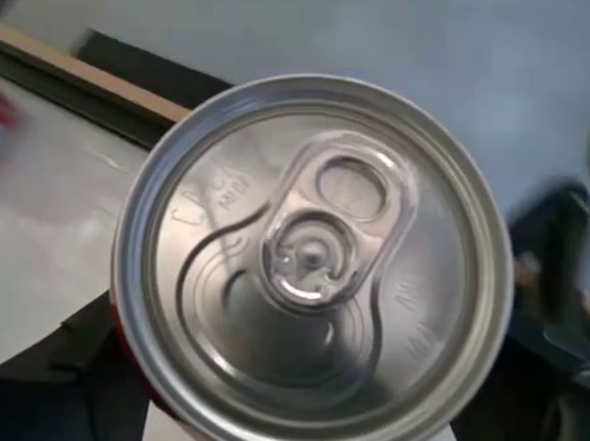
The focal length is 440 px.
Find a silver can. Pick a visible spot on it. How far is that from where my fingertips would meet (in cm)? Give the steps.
Where the fingertips would meet: at (298, 298), depth ≈ 10.9 cm
Silver can: at (312, 274), depth ≈ 6.5 cm
Forward = object depth − fingertip depth = 6.5 − 10.9 = -4.4 cm
Right of the fingertips ≈ -0.2 cm
Down from the fingertips ≈ -1.1 cm
Straight-line distance = √(forward² + right² + down²) = √((-4.4)² + (-0.2)² + (-1.1)²) = 4.5 cm
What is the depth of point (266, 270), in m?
0.066
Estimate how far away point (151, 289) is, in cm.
6.8
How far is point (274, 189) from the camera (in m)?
0.069
